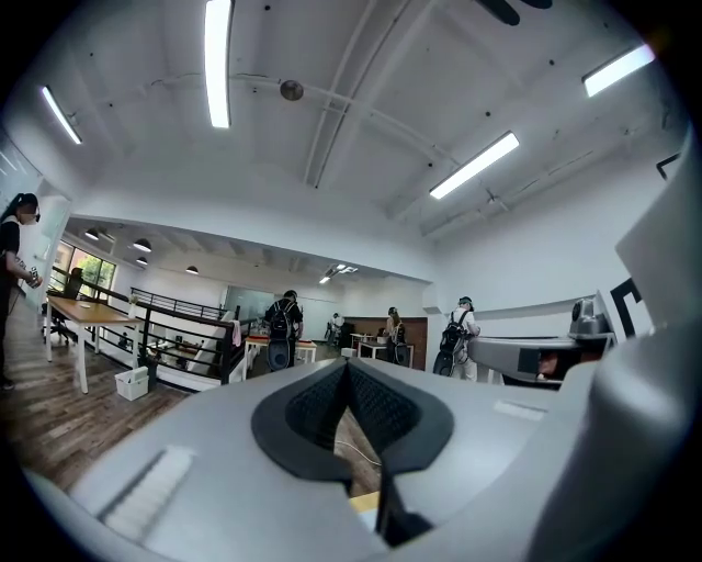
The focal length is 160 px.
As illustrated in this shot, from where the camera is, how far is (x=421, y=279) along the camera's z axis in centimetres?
334.6

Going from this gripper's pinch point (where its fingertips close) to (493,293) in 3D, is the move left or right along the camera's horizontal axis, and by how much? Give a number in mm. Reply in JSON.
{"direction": "right", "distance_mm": 2576}

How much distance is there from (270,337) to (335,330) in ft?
17.251

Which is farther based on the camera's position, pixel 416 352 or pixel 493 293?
pixel 416 352

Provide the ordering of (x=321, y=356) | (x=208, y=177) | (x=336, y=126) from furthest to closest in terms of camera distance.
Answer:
(x=321, y=356)
(x=208, y=177)
(x=336, y=126)

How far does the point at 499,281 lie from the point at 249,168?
4.834 m

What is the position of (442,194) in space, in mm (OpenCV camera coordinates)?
(1311, -1150, 1961)

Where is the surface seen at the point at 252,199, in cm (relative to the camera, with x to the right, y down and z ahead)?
(-153.0, -127.5, 231.6)

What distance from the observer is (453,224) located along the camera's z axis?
3123 mm

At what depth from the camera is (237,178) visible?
225.4cm

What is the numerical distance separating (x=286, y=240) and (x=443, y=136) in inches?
107.31

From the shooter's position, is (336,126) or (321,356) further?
(321,356)

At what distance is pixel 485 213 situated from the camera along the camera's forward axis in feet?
8.556

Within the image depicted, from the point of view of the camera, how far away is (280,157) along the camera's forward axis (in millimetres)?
2352

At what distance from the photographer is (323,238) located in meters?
2.664

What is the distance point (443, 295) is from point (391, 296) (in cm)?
216.9

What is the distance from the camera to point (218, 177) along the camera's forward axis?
83.54 inches

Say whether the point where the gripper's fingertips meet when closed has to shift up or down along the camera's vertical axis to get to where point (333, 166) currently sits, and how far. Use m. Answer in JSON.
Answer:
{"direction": "up", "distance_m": 1.856}

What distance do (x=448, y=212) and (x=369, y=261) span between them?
6.615 ft

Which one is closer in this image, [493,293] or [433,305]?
[493,293]

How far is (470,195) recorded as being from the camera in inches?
95.80

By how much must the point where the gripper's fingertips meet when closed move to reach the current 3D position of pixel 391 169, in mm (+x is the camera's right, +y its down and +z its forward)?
(707, -1841, 2285)

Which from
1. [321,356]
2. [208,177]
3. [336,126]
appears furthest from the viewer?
[321,356]

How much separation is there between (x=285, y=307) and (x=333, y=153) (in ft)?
7.898

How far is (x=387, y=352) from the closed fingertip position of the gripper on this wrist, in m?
4.082

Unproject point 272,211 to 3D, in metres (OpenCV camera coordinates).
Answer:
(-1.201, -1.071, 2.418)

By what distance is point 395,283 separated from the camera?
533.2 centimetres
